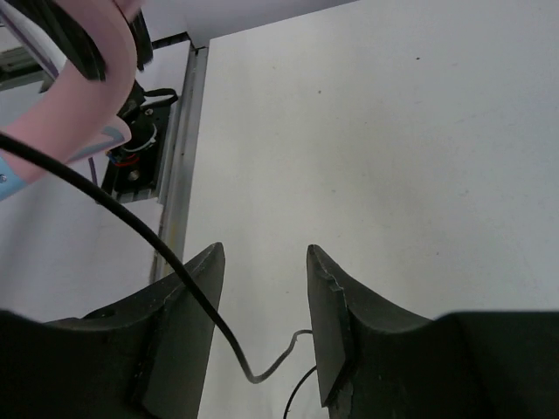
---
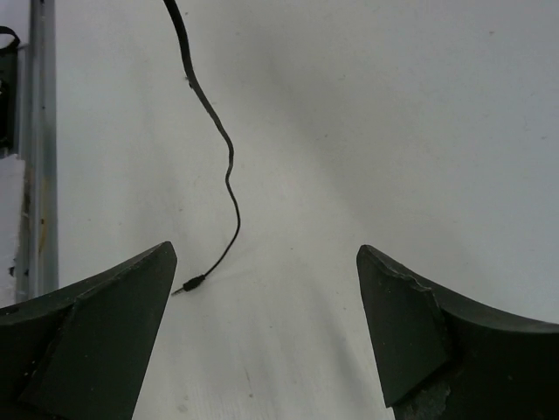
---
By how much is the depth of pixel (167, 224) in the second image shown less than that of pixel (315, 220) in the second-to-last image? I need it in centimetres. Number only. 8.4
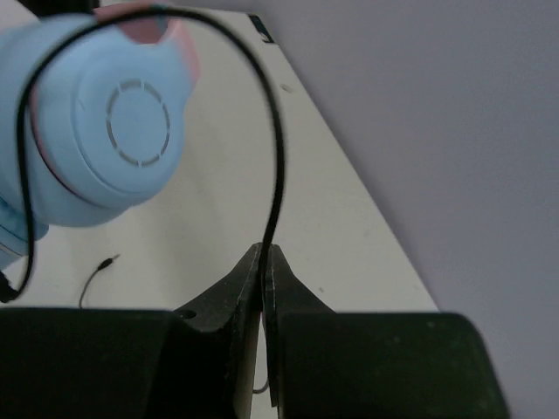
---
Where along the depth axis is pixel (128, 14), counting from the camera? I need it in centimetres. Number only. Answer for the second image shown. 53.0
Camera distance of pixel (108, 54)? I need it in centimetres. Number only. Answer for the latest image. 11.7
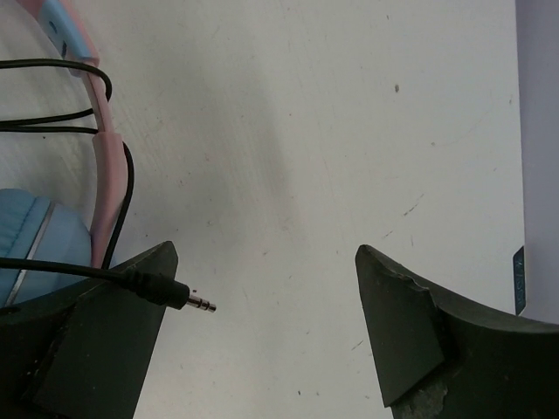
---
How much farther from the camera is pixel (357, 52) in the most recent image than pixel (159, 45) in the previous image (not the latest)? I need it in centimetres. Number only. 12.2
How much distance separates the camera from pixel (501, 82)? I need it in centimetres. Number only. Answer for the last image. 37.8
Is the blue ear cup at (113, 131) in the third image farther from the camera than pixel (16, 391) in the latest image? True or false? true
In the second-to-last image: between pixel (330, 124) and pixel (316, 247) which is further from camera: pixel (330, 124)
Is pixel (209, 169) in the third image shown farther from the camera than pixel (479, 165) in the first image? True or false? true
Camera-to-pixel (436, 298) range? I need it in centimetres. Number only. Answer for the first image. 34.2
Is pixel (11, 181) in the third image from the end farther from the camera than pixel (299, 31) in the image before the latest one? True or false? false
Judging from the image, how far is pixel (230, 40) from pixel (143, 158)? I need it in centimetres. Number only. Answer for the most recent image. 8.8
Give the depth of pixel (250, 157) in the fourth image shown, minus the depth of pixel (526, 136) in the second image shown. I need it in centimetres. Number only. -9.8
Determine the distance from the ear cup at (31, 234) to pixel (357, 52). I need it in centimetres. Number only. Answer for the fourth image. 24.0
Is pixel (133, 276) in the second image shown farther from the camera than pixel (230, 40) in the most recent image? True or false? false
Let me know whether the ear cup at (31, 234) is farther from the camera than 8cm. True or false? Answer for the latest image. true
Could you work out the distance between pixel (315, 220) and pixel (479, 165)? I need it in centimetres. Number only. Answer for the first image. 20.9
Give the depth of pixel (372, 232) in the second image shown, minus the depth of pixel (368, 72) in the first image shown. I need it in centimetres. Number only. -24.8
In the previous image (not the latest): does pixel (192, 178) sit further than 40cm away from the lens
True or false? true
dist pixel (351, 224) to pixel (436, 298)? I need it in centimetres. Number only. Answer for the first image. 12.3
